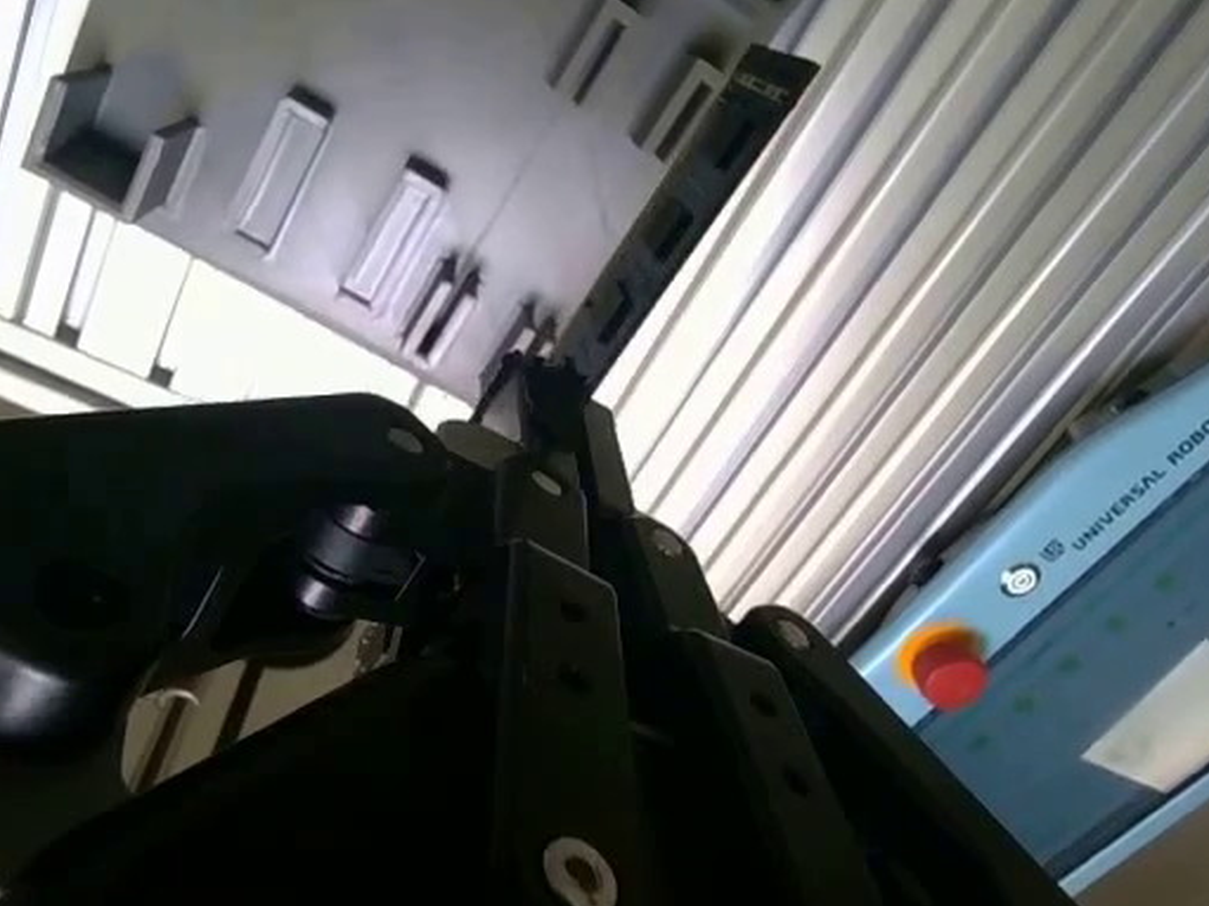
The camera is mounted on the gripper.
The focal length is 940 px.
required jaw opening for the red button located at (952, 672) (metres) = 0.03
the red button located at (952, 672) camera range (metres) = 0.39
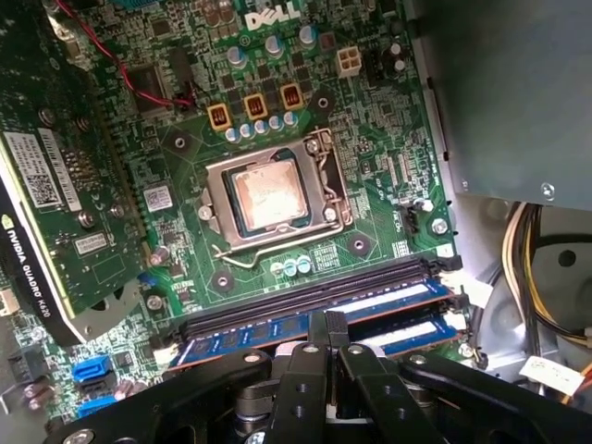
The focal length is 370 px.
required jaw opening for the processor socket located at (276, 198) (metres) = 0.05
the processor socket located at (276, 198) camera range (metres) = 0.18
